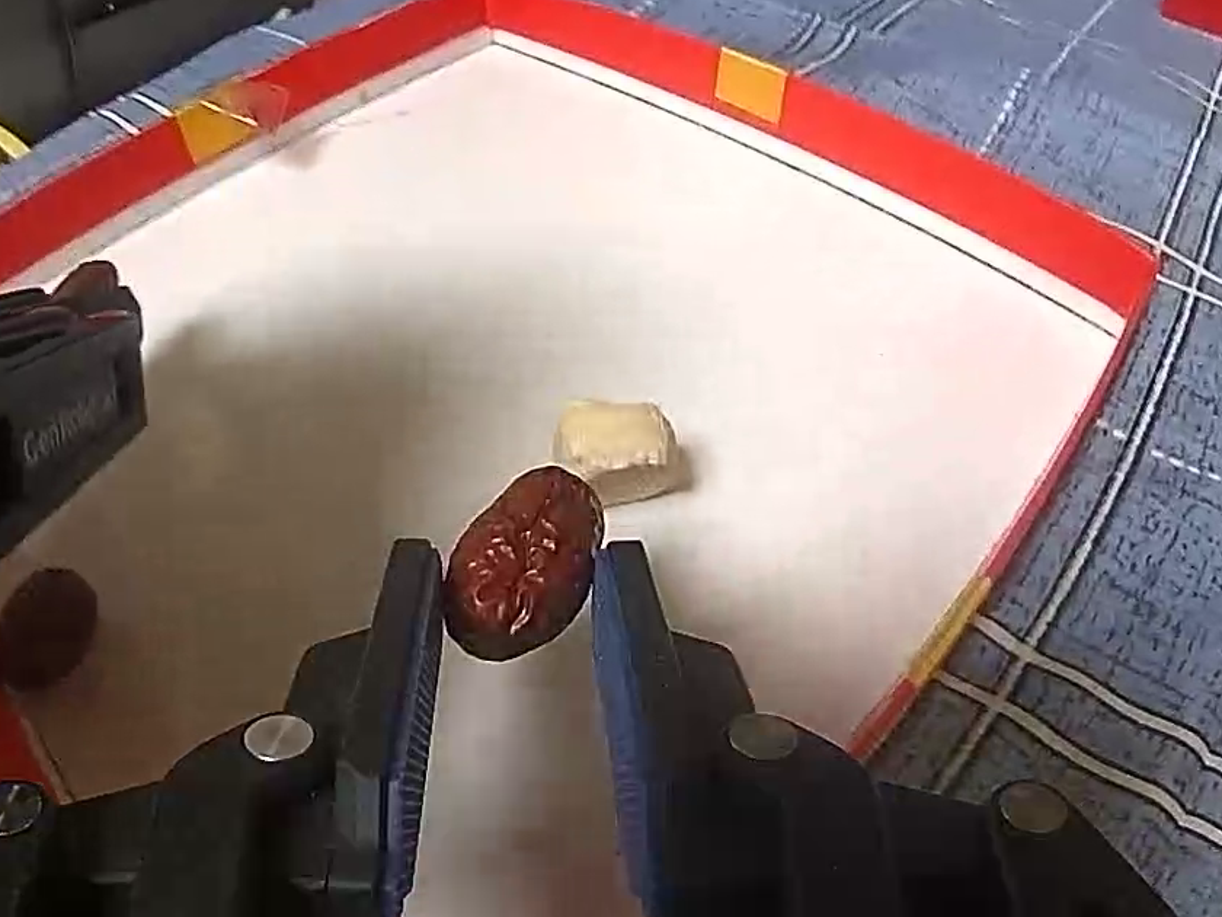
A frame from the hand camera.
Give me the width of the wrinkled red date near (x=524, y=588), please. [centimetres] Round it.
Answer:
2 centimetres
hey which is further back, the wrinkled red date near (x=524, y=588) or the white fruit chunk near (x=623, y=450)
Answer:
the white fruit chunk
